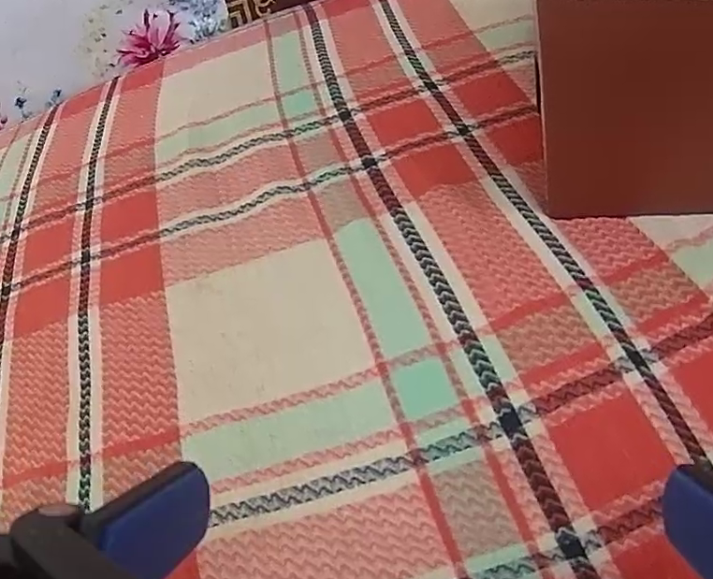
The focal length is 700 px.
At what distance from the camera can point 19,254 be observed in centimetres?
34.1

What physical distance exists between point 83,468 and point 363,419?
10.6cm

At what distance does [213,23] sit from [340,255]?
0.943 ft

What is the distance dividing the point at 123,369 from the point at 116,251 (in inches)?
3.03

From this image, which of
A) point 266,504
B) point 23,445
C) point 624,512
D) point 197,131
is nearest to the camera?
point 624,512

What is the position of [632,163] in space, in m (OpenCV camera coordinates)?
(0.104, -0.049, 0.246)

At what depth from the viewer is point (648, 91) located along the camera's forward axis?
22.1 cm

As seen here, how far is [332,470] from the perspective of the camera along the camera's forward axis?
0.216 meters

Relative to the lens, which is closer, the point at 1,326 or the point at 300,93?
the point at 1,326

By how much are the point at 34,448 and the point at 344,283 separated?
0.141 m

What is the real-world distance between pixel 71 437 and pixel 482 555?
6.31 inches

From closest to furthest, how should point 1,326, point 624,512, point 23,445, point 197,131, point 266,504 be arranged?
point 624,512 → point 266,504 → point 23,445 → point 1,326 → point 197,131

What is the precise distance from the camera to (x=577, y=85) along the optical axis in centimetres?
22.6

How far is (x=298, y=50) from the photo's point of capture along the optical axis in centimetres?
41.9

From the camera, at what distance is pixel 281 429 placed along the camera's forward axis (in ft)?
0.762

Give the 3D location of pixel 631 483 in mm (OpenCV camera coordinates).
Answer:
(80, 57, 188)

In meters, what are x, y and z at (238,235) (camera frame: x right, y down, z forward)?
(-0.054, -0.025, 0.313)

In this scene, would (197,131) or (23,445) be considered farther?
(197,131)

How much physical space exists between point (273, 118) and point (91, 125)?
13.3 cm

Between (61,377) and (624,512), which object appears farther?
(61,377)

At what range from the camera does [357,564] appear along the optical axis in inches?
7.52

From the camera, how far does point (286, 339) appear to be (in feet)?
0.857

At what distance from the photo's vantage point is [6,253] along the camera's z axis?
0.346 metres
